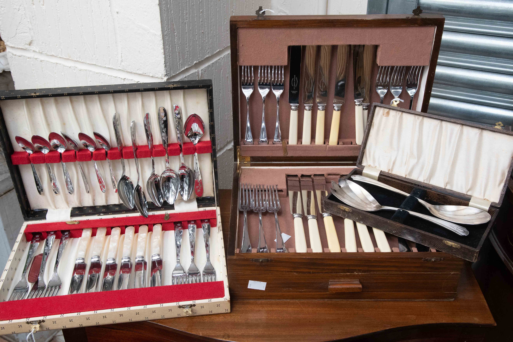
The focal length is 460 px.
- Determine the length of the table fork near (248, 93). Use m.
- 0.158 meters
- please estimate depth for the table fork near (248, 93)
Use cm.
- 93.2 centimeters
